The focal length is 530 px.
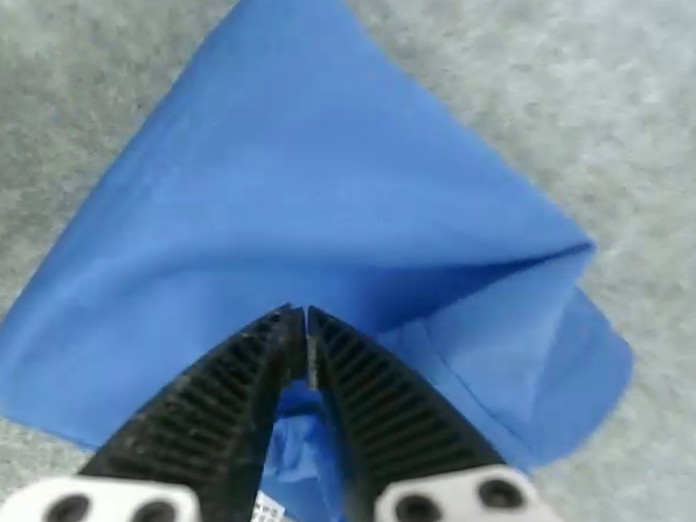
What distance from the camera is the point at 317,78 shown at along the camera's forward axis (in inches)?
5.59

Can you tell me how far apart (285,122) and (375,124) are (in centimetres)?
2.5

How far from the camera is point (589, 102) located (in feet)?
0.515

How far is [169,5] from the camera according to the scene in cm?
14.0

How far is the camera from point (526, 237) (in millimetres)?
159

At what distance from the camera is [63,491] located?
0.074 m

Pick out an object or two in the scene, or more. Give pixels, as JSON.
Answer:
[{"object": "blue shirt", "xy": [305, 189]}]

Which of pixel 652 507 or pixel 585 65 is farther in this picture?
pixel 652 507

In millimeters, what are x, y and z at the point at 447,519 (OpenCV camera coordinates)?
(13, 35, 73)

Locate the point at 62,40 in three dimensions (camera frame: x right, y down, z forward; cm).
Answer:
(-7.7, -6.0, 14.1)

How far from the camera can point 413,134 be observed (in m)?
0.150

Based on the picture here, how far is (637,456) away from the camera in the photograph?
0.213 meters

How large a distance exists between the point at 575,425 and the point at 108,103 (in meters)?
0.173

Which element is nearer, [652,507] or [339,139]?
[339,139]

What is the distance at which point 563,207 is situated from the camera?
0.169m

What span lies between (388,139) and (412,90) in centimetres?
1.5

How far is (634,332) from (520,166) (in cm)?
7.7

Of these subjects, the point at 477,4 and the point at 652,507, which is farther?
the point at 652,507
